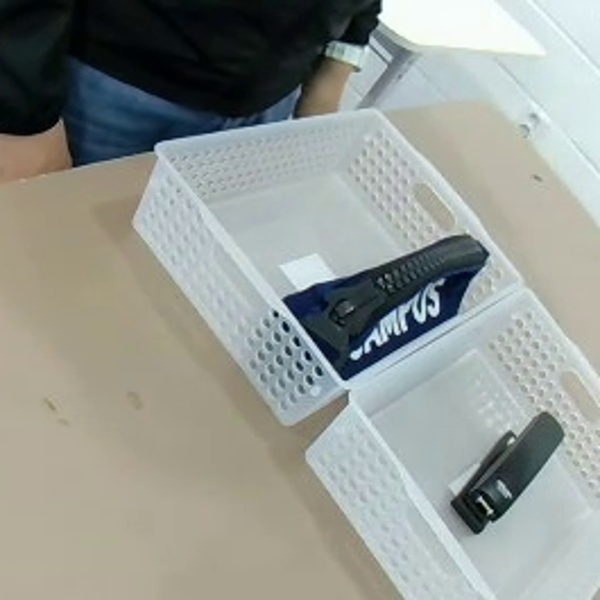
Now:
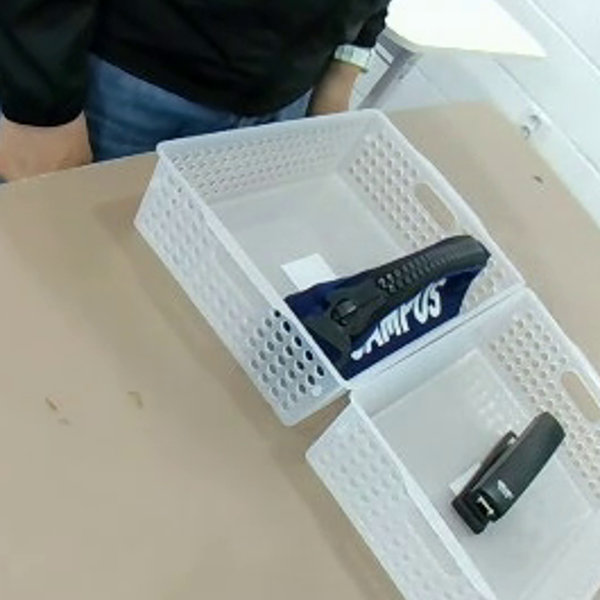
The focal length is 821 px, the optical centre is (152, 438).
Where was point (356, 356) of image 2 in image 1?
[355, 356]
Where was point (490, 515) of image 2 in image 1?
[489, 515]
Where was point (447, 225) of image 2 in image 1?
[445, 224]
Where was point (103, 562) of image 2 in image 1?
[101, 563]
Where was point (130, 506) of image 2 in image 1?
[128, 506]
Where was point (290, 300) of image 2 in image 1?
[289, 300]
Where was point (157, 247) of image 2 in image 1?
[155, 248]
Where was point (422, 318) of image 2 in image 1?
[420, 318]
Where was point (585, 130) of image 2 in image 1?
[584, 129]
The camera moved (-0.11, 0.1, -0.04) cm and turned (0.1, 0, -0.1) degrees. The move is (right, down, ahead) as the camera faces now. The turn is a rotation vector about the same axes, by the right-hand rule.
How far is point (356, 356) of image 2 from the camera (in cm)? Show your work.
Match in image 1: (355, 356)
Lens distortion: small
Corrected for the turn = (355, 356) rotated by (-0.1, 0, 0.1) degrees = (355, 358)
Parallax in y = 358 − 356 = 2 px, too small to triangulate
Depth ≈ 56.1 cm
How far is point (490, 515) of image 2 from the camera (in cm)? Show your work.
Match in image 1: (489, 515)
Lens distortion: too large to triangulate
Depth ≈ 56.9 cm
